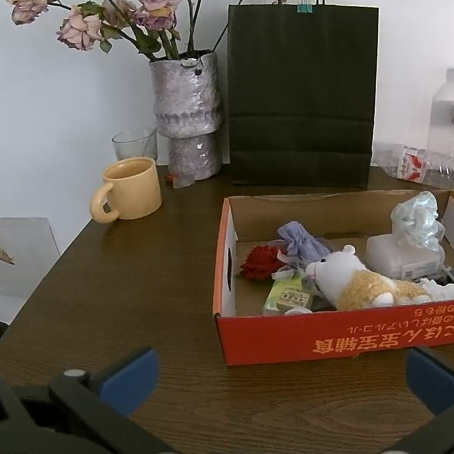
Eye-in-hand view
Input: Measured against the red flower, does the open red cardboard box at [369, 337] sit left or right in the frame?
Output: right
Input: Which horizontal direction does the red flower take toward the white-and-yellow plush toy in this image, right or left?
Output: right
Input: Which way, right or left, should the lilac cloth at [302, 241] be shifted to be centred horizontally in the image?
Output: left
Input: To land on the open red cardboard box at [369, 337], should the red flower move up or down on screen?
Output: down
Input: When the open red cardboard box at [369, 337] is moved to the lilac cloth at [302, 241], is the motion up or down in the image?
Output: up
